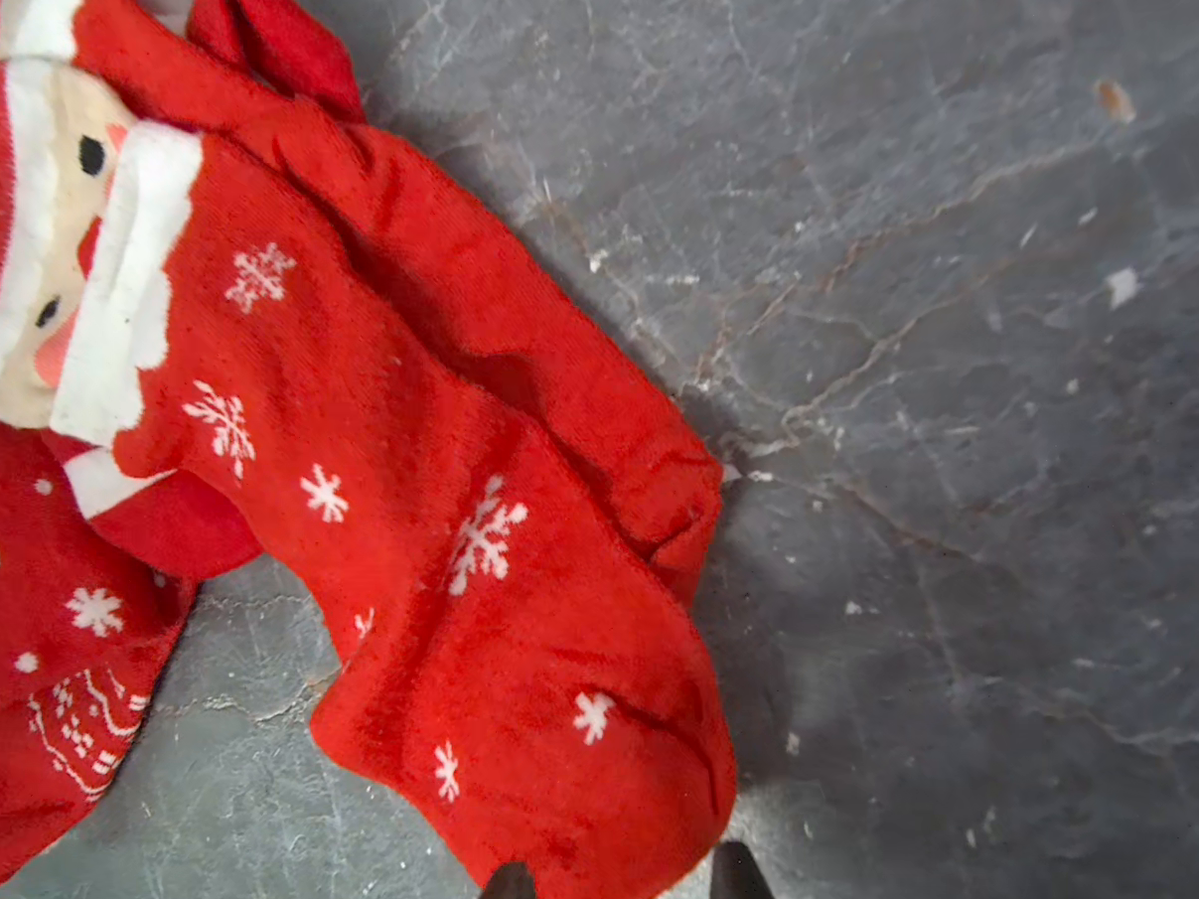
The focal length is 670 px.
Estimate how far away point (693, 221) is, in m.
0.127
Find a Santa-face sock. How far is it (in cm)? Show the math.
Position in the image: (525, 703)
Opposite edges: (111, 201), (674, 880)
Apparent span = √((674 − 111)² + (880 − 201)²) = 882 px
Physical span ≈ 18.4 cm
Depth = focal length × physical span ÷ apparent span = 670 × 18.4 ÷ 882 = 14.0 cm
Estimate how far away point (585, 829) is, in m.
0.120
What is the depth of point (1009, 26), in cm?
10.3
